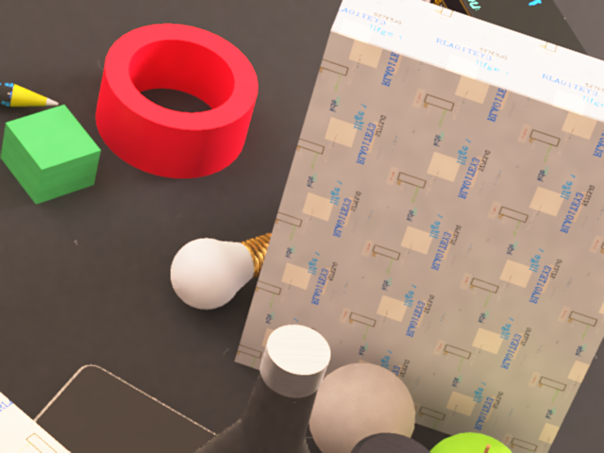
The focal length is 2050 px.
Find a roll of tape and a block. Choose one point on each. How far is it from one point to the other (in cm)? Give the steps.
Roll of tape: pixel (181, 70), depth ≈ 149.2 cm
Block: pixel (50, 154), depth ≈ 138.4 cm
Gap in the image plane ≈ 10.5 cm
Depth gap = 149.2 - 138.4 = 10.8 cm
Total distance = sqrt(gap in the image plane^2 + depth gap^2) = sqrt(10.5^2 + 10.8^2) = 15.1 cm
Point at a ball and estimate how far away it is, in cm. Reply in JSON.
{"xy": [360, 407], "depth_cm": 125.1}
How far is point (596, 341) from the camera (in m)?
1.242
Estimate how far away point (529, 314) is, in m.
1.242
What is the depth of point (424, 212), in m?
1.207
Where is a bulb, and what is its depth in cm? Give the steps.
Location: (216, 269)
Opposite edges: (220, 242), (225, 303)
Span in the image = sqrt((225 - 220)^2 + (303 - 242)^2) = 61 px
Actual span ≈ 4.0 cm
Depth = focal length * actual span / span in the image = 2050 * 4.0 / 61 = 134.4 cm
